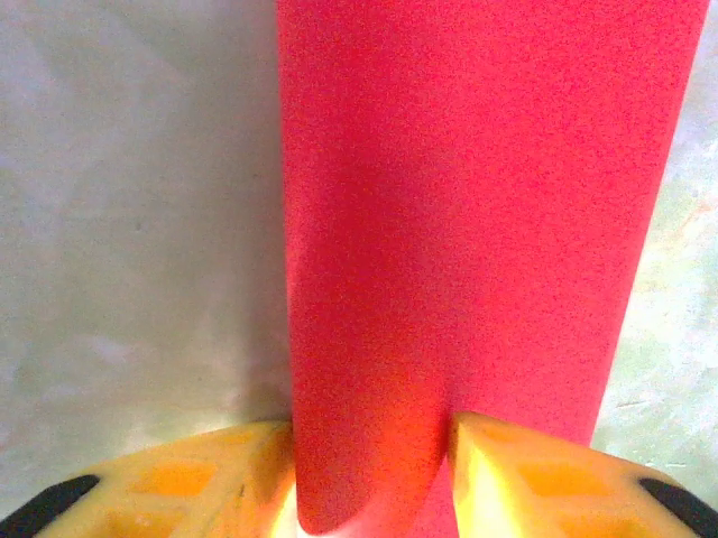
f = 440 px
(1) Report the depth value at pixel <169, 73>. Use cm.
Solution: ~6 cm
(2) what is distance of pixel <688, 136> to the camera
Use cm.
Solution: ~10 cm
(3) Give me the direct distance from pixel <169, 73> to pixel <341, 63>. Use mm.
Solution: ~24 mm
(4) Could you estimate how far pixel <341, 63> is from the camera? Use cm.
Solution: ~7 cm
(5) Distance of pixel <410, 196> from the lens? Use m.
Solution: ~0.08 m
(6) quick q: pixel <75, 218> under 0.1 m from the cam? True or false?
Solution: true
